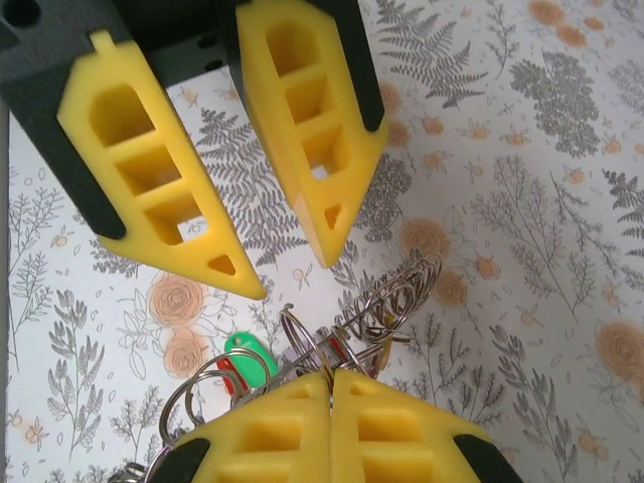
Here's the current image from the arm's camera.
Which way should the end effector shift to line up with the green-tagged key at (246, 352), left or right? Left
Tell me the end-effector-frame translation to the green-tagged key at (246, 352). Left 5.4 cm; down 11.1 cm; forward 14.2 cm
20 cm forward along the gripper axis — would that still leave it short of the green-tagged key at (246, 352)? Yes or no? No
